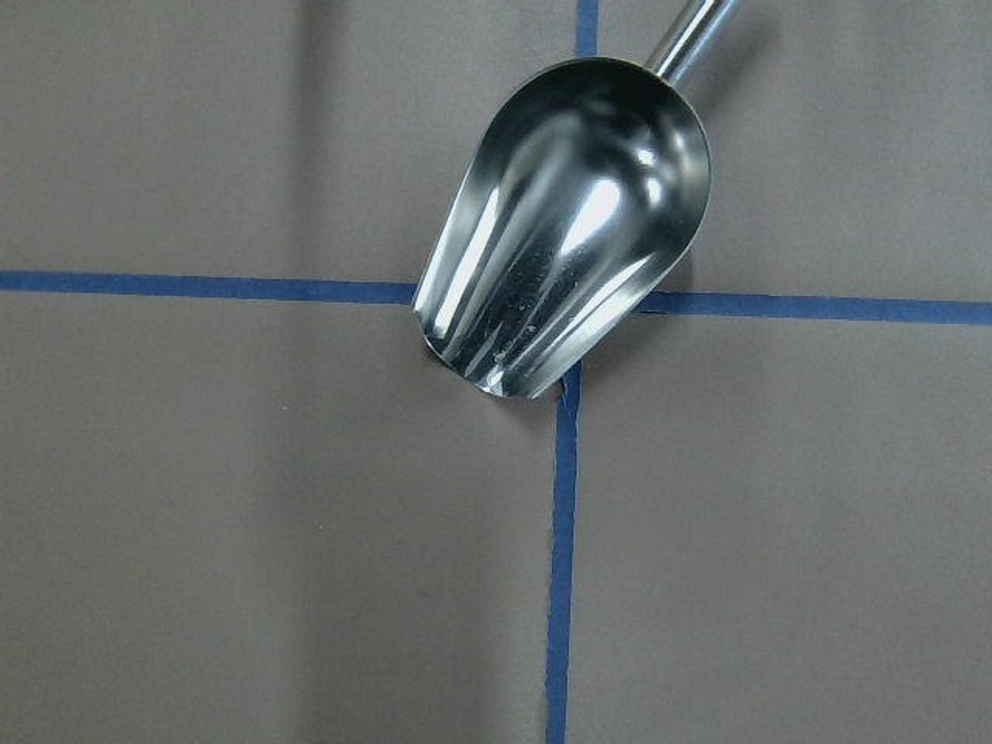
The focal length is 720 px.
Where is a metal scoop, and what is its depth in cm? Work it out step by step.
Location: (566, 217)
Opposite edges: (491, 395), (649, 56)
Size in the image = √((649 − 491)² + (395 − 56)²) = 374 px
Physical size ≈ 15.8 cm
Distance = focal length × physical size / size in the image = 720 × 15.8 / 374 = 30.4 cm
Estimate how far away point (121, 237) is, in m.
0.351
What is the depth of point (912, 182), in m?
0.322
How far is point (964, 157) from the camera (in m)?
0.321
